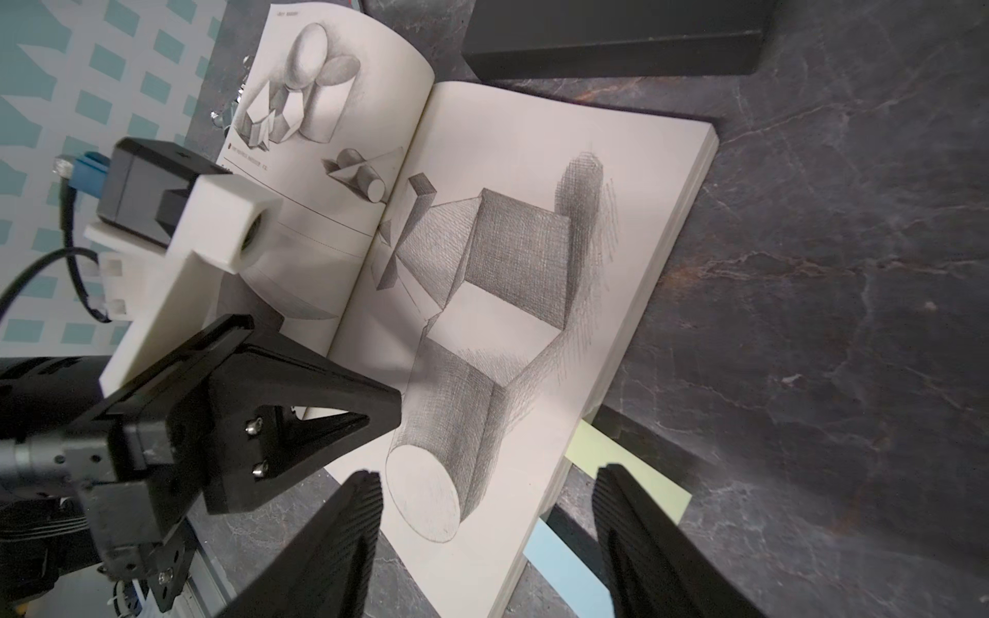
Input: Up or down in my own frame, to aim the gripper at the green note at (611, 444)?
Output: Down.
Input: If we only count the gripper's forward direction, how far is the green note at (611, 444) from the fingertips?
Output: Approximately 5.3 centimeters.
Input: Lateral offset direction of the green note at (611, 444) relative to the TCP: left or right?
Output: Right.
